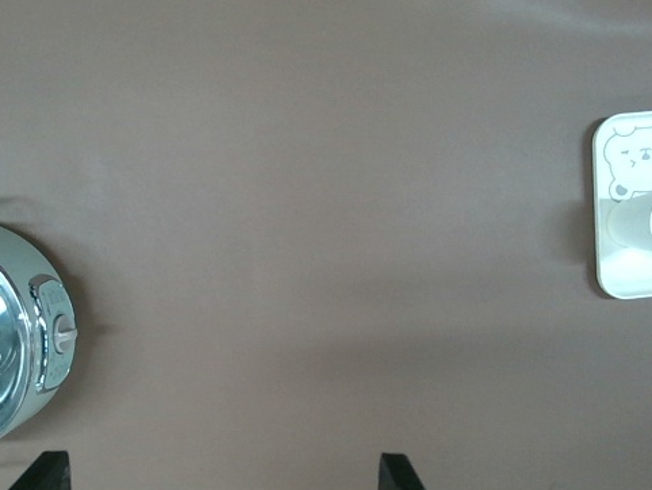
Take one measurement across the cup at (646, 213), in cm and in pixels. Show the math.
True size ≈ 6.2 cm
Opposite edges: (646, 194), (646, 249)
Size in the image = 249 - 194 = 55 px
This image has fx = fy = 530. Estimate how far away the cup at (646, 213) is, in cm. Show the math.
Depth = focal length × true size / size in the image = 530 × 6.2 / 55 = 59.7 cm
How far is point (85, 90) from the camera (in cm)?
60.8
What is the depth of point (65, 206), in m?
0.618
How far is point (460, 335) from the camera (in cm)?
64.1
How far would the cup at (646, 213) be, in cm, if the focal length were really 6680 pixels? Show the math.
Depth = focal length × true size / size in the image = 6680 × 6.2 / 55 = 753.0 cm
